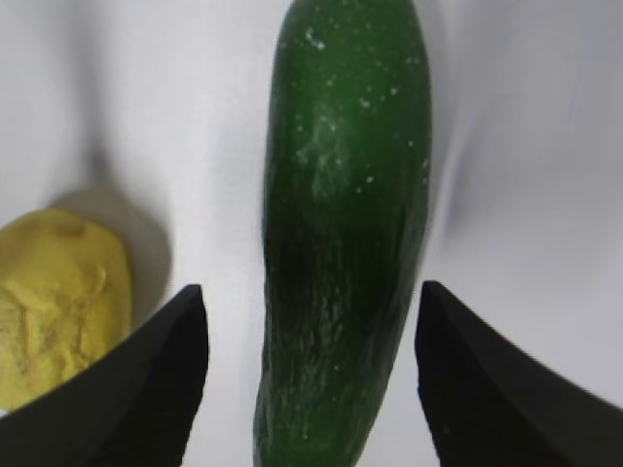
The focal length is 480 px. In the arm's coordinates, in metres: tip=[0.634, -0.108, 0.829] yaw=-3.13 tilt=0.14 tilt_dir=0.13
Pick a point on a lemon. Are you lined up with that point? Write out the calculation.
Lemon: pixel (65, 284)
Going straight down, the gripper lands at: (309, 316)
Offset right in the image ≈ -0.064 m
Offset up in the image ≈ 0.004 m
Image right, in the arm's axes = (cos(yaw), sin(yaw)) = (cos(-3.13), sin(-3.13)) = (-1.000, -0.012)
Image up, in the arm's axes = (-sin(yaw), cos(yaw)) = (0.012, -1.000)
Move = offset right × image right + offset up × image up = -0.064 × (-1.000, -0.012) + 0.004 × (0.012, -1.000) = (0.064, -0.003) m
New position = tip + move = (0.634, -0.108) + (0.064, -0.003) = (0.698, -0.111) m
Distance to move = √(0.064² + (-0.003)²) = 0.064 m
Lined up (within 0.02 m)? 0.064 ≥ 0.02, so no
